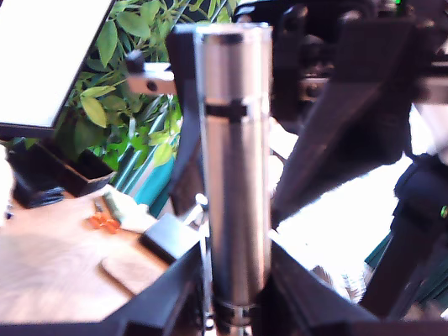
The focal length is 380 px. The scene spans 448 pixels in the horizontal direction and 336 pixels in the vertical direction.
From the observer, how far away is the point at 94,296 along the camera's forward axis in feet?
1.61

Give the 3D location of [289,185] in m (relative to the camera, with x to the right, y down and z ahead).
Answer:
(0.027, 0.007, 0.159)

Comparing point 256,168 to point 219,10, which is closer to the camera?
point 256,168

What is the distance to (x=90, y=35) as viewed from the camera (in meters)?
0.52

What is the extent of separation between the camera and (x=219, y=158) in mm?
87

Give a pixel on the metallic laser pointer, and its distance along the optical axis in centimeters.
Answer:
(233, 150), 8.6 centimeters

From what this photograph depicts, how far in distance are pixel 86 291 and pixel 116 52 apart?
41.4 cm

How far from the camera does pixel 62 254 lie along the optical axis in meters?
0.53

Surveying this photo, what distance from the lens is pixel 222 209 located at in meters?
0.09

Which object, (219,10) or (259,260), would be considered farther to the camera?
(219,10)

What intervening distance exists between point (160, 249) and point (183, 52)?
1.612ft

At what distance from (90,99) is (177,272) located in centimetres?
57.1

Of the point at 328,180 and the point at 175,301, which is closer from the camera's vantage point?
the point at 175,301

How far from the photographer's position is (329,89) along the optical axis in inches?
6.64

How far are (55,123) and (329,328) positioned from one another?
549mm

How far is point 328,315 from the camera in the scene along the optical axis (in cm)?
8.0

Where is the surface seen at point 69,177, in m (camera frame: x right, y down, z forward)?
(-0.282, 0.018, 0.697)

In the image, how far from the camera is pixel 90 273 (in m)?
0.53
